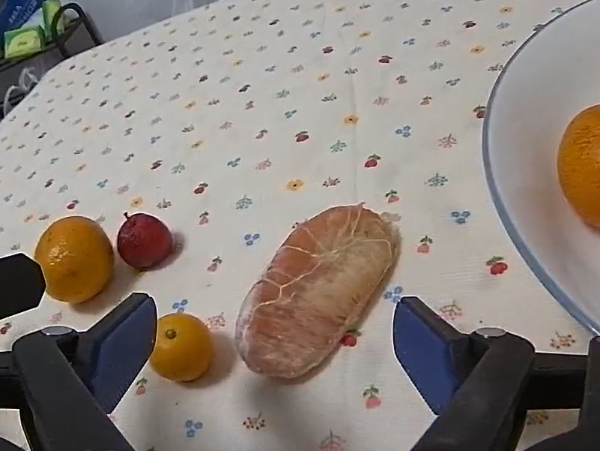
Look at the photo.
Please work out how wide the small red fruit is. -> Approximately 1.0 in.
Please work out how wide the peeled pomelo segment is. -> Approximately 1.5 in.
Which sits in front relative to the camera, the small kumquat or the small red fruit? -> The small kumquat.
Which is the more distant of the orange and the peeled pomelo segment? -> The orange.
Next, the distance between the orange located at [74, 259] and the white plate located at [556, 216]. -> Approximately 7.5 in.
